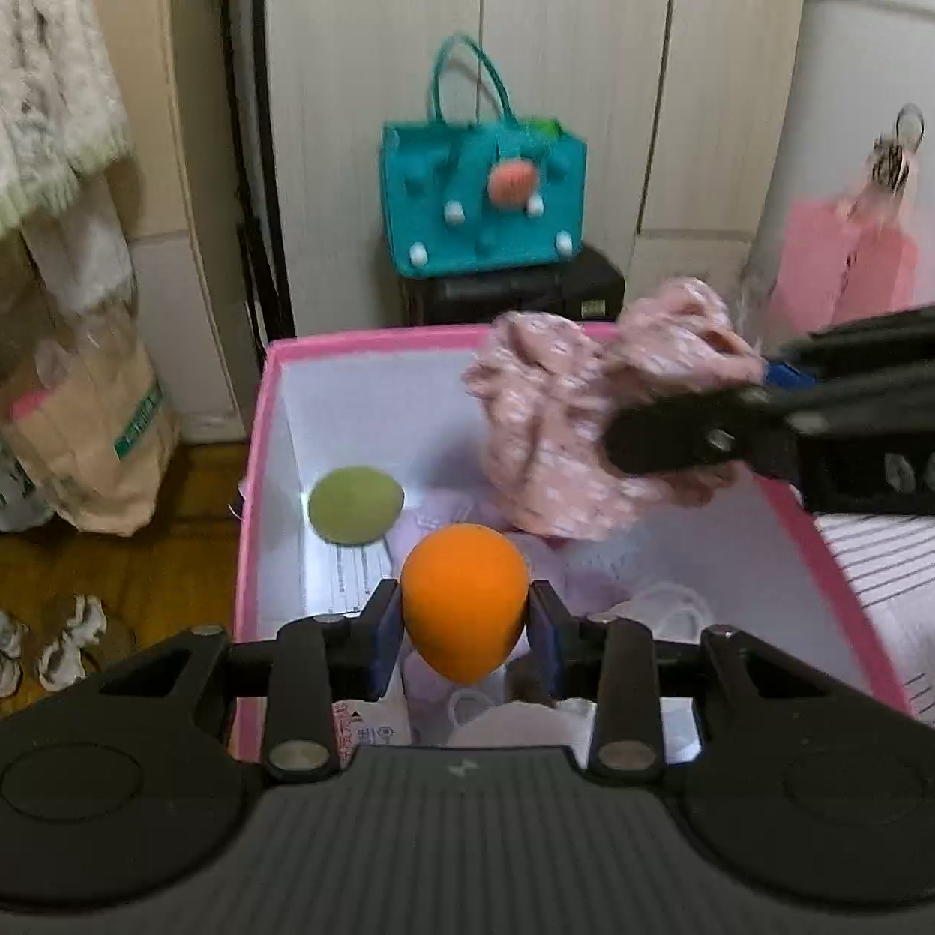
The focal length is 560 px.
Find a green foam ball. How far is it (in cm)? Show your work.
Pixel: (356, 503)
Edge pixels: (307, 506), (403, 506)
Apparent size = 403 - 307 = 96 px
True size ≈ 4.9 cm
Depth = focal length · true size / apparent size = 560 · 4.9 / 96 = 28.6 cm
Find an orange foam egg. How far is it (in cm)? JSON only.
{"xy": [463, 599], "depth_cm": 13.9}
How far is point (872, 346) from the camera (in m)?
0.132
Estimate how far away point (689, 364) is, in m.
0.133
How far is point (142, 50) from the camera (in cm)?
63.2
